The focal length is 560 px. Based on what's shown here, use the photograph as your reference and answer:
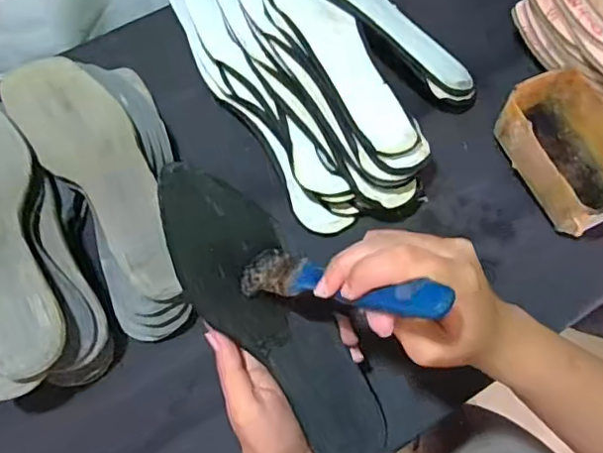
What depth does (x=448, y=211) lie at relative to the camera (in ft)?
1.624

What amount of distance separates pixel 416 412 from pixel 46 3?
2.082 ft

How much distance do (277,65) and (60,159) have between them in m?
0.195

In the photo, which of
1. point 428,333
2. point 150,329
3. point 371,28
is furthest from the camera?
point 371,28

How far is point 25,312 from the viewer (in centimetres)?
40.2

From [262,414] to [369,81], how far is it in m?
0.281

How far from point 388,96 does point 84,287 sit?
283 mm

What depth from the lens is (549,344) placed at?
32.7cm

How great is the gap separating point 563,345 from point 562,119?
251 mm

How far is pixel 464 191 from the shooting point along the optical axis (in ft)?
1.652

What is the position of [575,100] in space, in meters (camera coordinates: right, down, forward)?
(0.237, -0.109, 0.467)

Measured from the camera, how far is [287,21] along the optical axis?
48.7 cm

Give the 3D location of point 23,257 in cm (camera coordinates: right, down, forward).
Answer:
(-19.7, 2.2, 42.5)

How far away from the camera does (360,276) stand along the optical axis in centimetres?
27.2

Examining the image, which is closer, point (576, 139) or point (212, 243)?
point (212, 243)

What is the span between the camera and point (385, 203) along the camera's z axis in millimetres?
454

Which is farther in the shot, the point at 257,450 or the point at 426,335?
the point at 257,450

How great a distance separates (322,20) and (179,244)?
0.851 ft

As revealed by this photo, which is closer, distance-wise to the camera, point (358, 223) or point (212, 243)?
point (212, 243)

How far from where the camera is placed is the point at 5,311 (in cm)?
40.4

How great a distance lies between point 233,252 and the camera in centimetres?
37.1

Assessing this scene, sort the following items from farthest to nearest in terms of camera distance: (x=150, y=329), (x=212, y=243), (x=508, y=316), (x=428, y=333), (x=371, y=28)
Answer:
(x=371, y=28)
(x=150, y=329)
(x=212, y=243)
(x=508, y=316)
(x=428, y=333)

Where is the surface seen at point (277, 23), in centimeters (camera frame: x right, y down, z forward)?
(-1.9, -17.4, 48.7)
